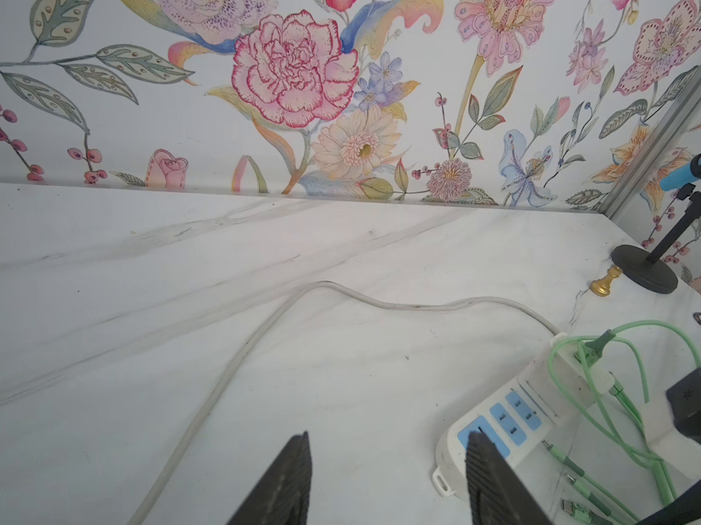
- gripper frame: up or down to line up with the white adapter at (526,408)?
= down
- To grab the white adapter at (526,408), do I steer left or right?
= right
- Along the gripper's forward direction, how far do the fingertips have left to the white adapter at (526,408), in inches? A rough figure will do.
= 6
